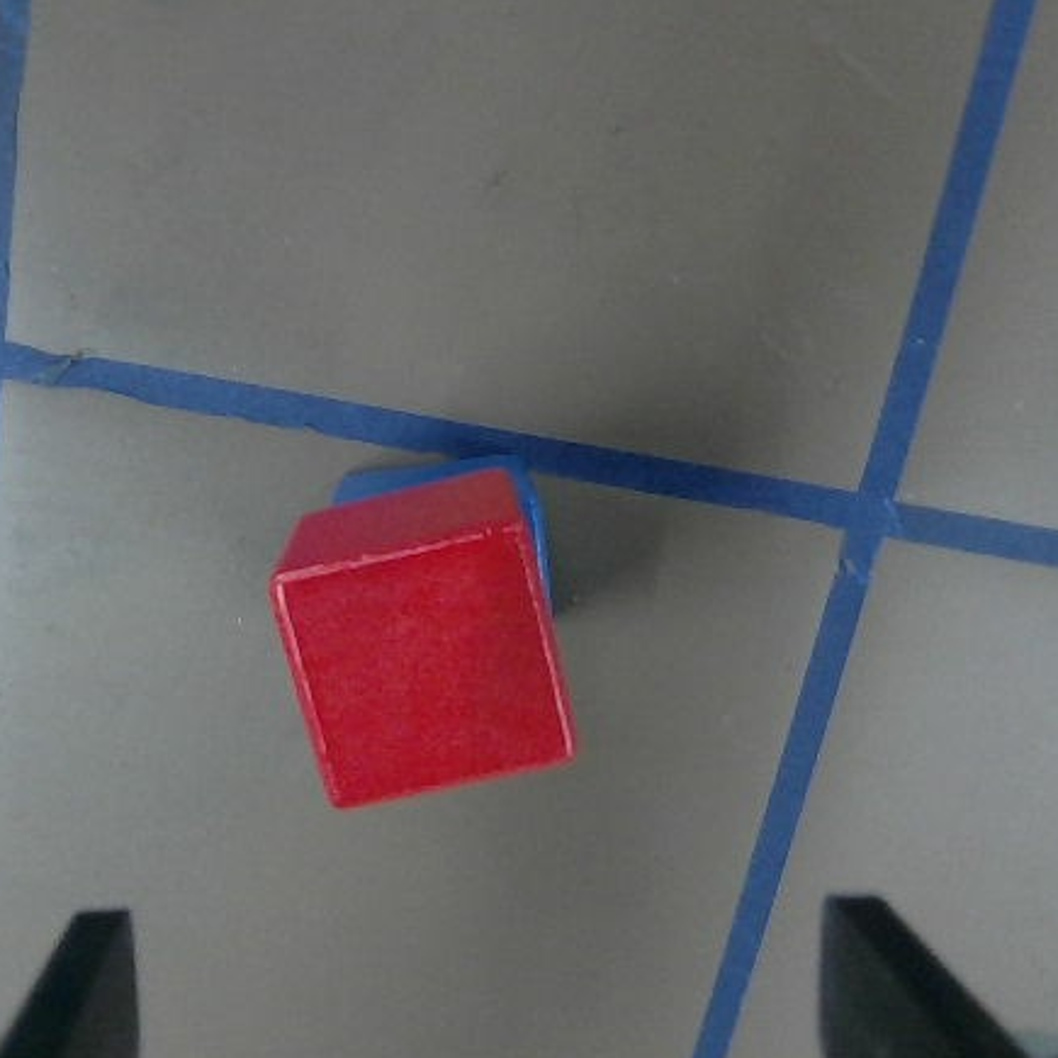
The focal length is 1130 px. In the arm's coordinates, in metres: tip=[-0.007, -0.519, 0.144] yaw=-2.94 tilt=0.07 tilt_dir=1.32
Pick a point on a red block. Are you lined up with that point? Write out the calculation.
Red block: pixel (412, 606)
Going straight down, the gripper lands at: (458, 772)
Gap right in the image: about -0.008 m
Gap up in the image: about 0.033 m
Image right, in the arm's axes = (cos(yaw), sin(yaw)) = (cos(-2.94), sin(-2.94)) = (-0.980, -0.200)
Image up, in the arm's axes = (-sin(yaw), cos(yaw)) = (0.200, -0.980)
Move = gap right * image right + gap up * image up = -0.008 * (-0.980, -0.200) + 0.033 * (0.200, -0.980) = (0.014, -0.031) m
Target = tip + move = (-0.007, -0.519) + (0.014, -0.031) = (0.007, -0.550) m
Distance to move = sqrt(0.014^2 + (-0.031)^2) = 0.034 m
Lined up (within 0.02 m)? 0.034 >= 0.02, so no
